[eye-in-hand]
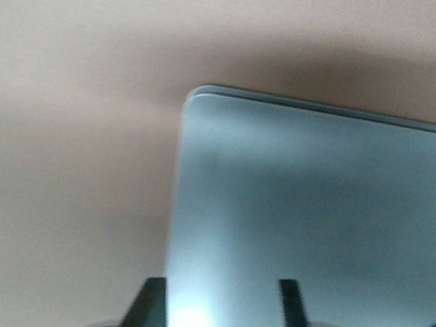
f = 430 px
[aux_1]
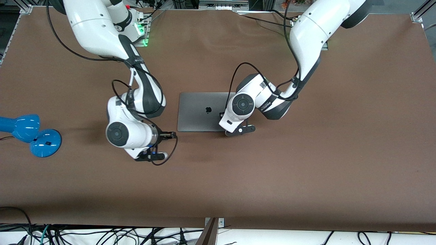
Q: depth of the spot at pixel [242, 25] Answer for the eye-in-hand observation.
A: It's roughly 17.4 cm from the lens.
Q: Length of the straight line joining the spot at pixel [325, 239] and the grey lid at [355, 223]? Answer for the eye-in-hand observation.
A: I'd say 1.6 cm.
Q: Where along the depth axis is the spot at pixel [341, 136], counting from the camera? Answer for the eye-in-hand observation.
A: Roughly 18.5 cm from the viewpoint.
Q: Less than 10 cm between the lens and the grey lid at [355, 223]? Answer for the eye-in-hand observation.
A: no
